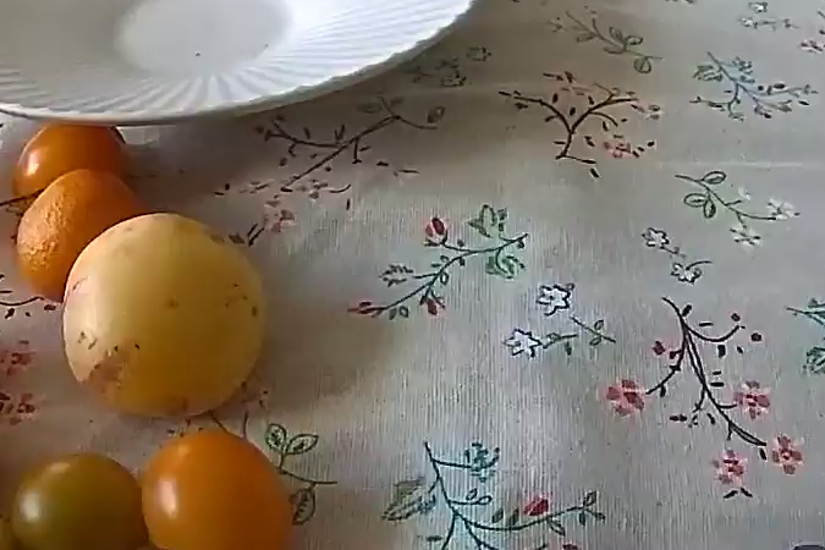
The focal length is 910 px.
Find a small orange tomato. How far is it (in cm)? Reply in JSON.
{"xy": [69, 155], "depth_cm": 23.9}
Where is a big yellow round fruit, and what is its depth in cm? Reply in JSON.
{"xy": [163, 314], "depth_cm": 19.5}
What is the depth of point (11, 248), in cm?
24.5
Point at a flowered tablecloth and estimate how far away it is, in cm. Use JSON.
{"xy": [735, 271], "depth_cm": 26.3}
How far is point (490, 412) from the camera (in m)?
0.219
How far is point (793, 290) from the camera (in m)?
0.259
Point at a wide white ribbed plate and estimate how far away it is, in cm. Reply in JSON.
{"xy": [26, 3], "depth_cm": 29.1}
